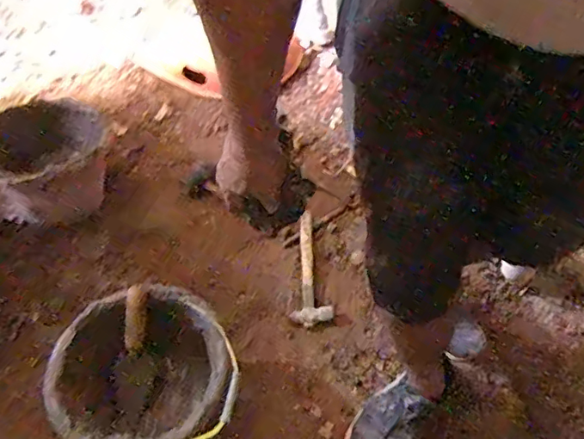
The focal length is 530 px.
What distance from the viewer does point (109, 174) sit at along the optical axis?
133.4 centimetres

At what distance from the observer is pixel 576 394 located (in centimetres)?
119.7

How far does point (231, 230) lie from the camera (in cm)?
128.8

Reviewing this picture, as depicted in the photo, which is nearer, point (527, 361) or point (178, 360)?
point (178, 360)

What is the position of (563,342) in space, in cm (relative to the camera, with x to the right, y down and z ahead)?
(63.5, 28.6, 122.5)

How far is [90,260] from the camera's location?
1221mm

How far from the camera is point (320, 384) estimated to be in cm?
103.7

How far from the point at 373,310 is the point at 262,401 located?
296 millimetres

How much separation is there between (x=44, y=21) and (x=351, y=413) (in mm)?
1545

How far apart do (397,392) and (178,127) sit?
2.903 ft

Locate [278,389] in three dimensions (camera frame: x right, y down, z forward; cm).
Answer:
(-2.6, 32.9, 103.2)

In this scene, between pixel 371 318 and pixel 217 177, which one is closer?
pixel 371 318

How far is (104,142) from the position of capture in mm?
1371

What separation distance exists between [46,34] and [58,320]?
3.280ft

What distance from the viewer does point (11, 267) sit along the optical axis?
116.8 centimetres

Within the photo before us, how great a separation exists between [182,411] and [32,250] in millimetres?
501

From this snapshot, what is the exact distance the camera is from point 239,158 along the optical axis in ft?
4.623

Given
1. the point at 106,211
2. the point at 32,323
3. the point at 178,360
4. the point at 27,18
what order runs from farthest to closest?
1. the point at 27,18
2. the point at 106,211
3. the point at 32,323
4. the point at 178,360

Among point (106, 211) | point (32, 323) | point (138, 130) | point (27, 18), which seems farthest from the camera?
point (27, 18)

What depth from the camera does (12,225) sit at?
3.907ft

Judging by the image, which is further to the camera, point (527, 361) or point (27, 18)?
point (27, 18)

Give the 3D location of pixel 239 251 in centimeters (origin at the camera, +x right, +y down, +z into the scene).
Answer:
(-12.1, 7.5, 124.5)

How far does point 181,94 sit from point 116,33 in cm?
41.7
